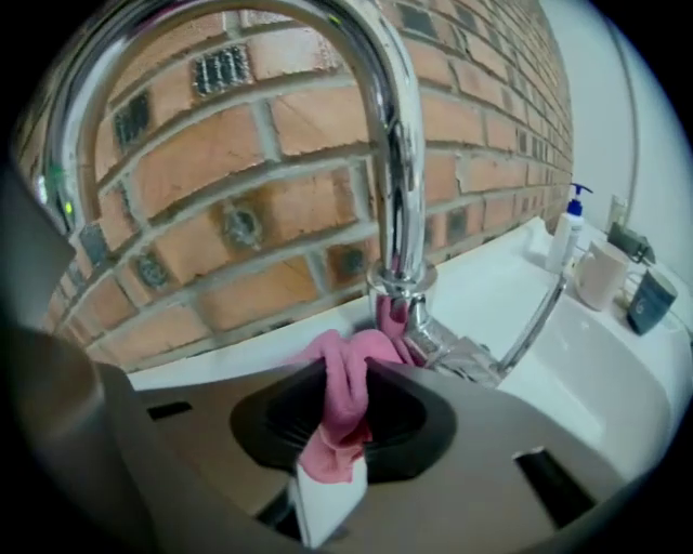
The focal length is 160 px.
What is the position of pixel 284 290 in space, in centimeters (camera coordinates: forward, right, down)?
(14.7, -5.8, 1.5)

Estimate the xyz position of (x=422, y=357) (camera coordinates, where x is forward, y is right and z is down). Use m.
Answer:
(0.096, 0.051, 0.055)

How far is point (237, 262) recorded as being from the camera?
0.120m

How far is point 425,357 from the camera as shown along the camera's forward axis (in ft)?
0.306

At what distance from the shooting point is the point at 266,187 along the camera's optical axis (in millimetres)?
103

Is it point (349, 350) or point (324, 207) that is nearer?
point (349, 350)

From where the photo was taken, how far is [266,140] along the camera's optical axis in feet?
0.285

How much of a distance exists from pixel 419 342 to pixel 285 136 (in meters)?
0.167

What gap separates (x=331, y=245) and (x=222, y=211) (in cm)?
9.1

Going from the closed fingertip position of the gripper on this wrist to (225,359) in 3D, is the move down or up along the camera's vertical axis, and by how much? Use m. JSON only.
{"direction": "down", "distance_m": 0.043}

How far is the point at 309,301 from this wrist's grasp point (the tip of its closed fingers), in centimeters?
6.8

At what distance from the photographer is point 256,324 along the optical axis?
0.153 m

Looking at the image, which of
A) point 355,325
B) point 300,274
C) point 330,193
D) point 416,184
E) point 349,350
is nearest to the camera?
point 416,184

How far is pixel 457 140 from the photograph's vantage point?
12.7 cm

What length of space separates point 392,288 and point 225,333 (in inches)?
6.83

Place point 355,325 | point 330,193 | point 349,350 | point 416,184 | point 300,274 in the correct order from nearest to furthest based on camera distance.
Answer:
point 416,184, point 349,350, point 330,193, point 300,274, point 355,325

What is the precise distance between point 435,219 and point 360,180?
101 mm

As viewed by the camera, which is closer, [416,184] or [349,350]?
[416,184]

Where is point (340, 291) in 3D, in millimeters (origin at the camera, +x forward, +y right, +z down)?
(169, -6, 18)

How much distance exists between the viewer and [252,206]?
0.346ft

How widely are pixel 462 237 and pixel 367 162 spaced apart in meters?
0.170

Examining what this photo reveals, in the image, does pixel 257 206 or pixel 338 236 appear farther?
pixel 338 236

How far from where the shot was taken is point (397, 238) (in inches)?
2.99

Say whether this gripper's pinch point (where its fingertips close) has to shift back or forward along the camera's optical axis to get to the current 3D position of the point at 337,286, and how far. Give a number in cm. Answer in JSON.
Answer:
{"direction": "forward", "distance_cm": 5.8}

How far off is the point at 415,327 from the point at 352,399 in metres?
0.061

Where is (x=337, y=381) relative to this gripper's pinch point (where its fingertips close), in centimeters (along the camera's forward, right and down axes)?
(-1.4, 0.1, 1.5)

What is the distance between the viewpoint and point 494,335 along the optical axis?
0.153 metres
